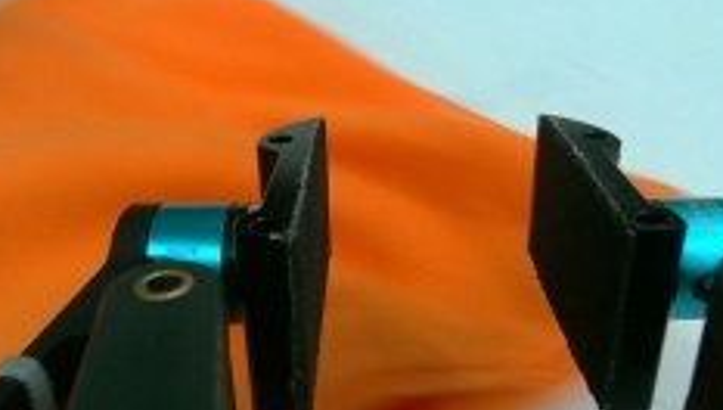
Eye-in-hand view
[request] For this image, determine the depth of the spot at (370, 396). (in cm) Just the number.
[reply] 16.2
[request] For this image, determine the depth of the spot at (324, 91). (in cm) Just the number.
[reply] 21.7
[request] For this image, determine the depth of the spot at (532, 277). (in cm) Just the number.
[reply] 17.7
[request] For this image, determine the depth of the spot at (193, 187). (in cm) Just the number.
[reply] 19.9
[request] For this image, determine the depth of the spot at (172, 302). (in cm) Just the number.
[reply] 7.1
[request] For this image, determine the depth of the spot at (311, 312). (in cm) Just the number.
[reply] 9.4
